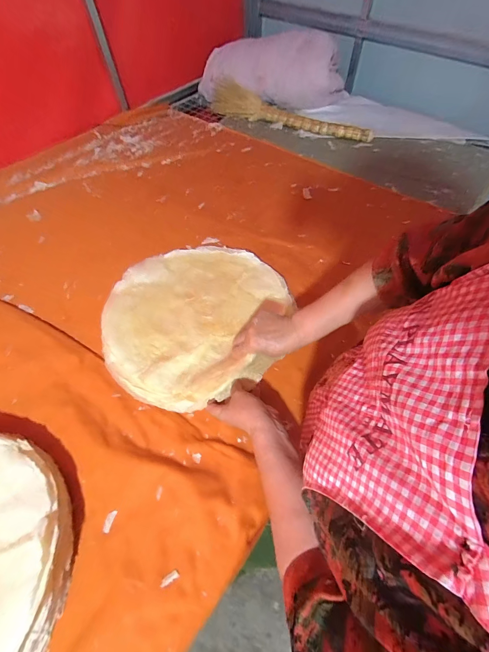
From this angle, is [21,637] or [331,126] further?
[331,126]

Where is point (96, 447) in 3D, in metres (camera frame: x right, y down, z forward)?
(-0.245, 0.202, 0.484)

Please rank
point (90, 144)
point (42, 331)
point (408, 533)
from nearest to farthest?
point (408, 533)
point (42, 331)
point (90, 144)

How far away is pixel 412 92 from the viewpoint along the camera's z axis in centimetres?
116.3

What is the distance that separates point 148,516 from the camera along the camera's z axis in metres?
0.43

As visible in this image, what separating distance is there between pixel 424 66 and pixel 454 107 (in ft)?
0.60

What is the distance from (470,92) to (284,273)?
1.04 m

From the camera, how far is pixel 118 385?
1.807 feet

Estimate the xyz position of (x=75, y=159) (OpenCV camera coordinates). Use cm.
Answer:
(-58.1, -56.7, 102.1)

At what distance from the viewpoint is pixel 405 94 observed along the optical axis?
118.4 cm

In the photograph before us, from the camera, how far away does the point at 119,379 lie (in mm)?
550

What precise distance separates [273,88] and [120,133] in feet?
1.94

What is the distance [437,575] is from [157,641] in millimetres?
391

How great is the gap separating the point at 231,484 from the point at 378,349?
317mm

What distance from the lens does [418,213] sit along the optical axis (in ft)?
2.65

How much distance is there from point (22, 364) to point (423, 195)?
1085 millimetres

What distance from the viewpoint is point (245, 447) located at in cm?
49.5

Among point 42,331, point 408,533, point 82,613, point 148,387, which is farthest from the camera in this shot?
point 42,331

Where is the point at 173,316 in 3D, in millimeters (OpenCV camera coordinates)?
(-150, -18, 622)

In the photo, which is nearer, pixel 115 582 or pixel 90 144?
pixel 115 582

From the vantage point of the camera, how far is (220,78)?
3.759 ft

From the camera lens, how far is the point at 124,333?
59.4 cm

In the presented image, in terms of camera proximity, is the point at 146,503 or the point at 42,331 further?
the point at 42,331
